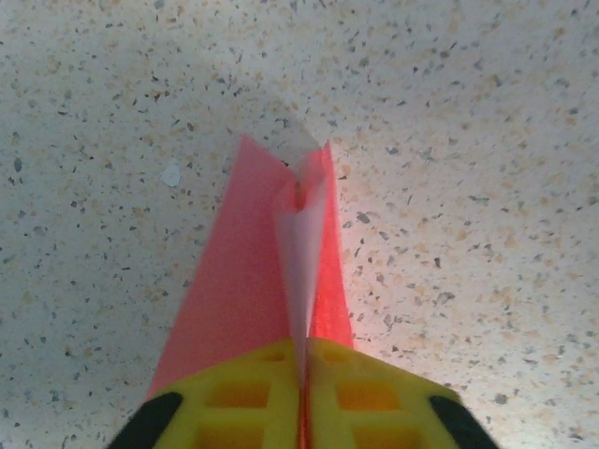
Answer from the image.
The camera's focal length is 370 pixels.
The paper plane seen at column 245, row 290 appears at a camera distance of 0.129 meters.
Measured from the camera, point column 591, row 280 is 0.120 meters away.
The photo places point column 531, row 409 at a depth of 0.117 meters.
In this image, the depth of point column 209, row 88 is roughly 0.139 meters.
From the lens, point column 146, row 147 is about 0.139 meters away.
